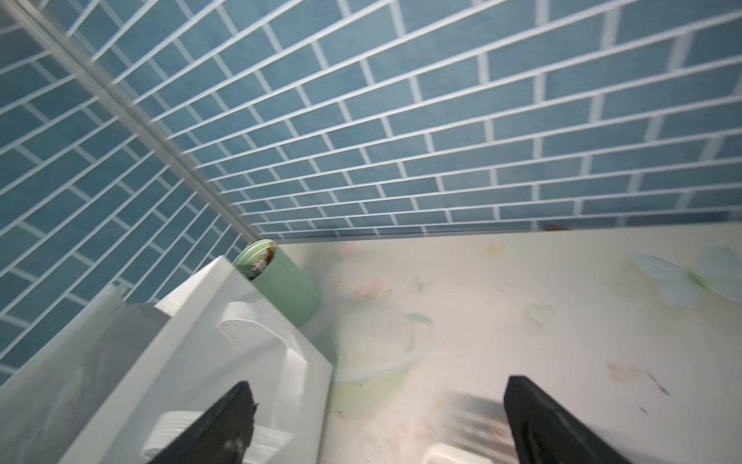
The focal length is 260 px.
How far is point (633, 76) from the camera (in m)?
0.298
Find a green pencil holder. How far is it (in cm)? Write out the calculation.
Position in the image: (282, 282)
Opposite edges: (247, 247), (313, 313)
Size in pixels = √((313 - 247)² + (313 - 247)²) = 93 px
True size ≈ 18.9 cm
Depth = focal length × true size / size in pixels = 260 × 18.9 / 93 = 52.8 cm
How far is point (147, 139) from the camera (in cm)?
62.7
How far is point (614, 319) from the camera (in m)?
0.355
